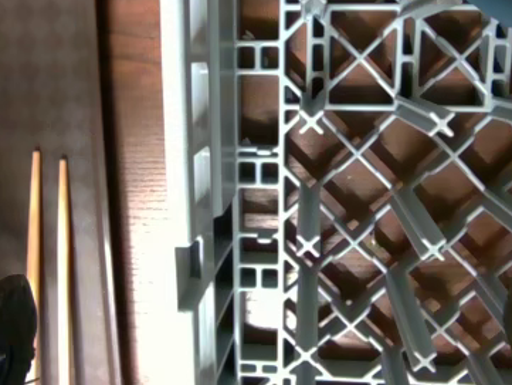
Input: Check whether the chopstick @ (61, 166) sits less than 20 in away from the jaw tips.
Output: Yep
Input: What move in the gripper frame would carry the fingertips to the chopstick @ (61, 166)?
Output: 5.4 in to the left, 2.6 in down, 7.5 in forward
